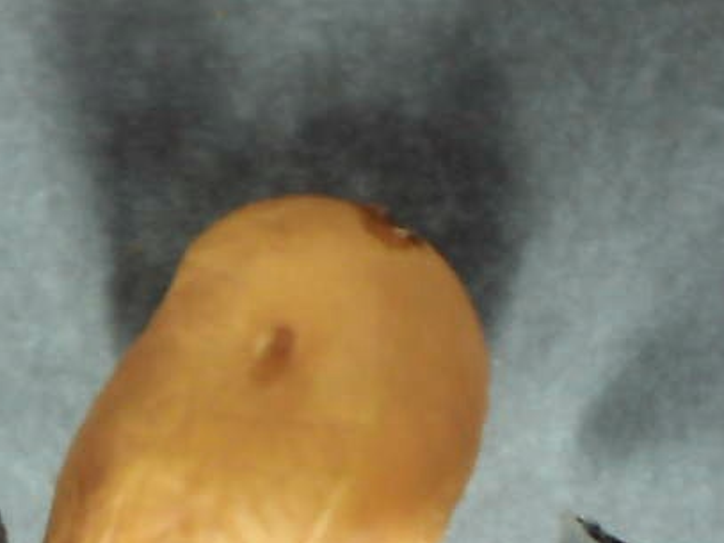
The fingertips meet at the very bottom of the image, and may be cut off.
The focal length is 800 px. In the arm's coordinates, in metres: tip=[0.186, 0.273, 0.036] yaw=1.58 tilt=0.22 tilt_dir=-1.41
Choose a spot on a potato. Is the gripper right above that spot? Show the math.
Potato: at (271, 461)
Where the gripper would land: (297, 533)
Gap right in the picture ~ 0.001 m
Gap up in the picture ~ 0.028 m
Picture right, in the arm's axes = (cos(yaw), sin(yaw)) = (cos(1.58), sin(1.58)) = (-0.009, 1.000)
Picture up, in the arm's axes = (-sin(yaw), cos(yaw)) = (-1.000, -0.009)
Move = gap right * picture right + gap up * picture up = 0.001 * (-0.009, 1.000) + 0.028 * (-1.000, -0.009) = (-0.028, 0.001) m
New position = tip + move = (0.186, 0.273) + (-0.028, 0.001) = (0.158, 0.274) m
Length of the move = sqrt((-0.028)**2 + 0.001**2) = 0.028 m
Lined up (within 0.02 m)? 0.028 >= 0.02, so no
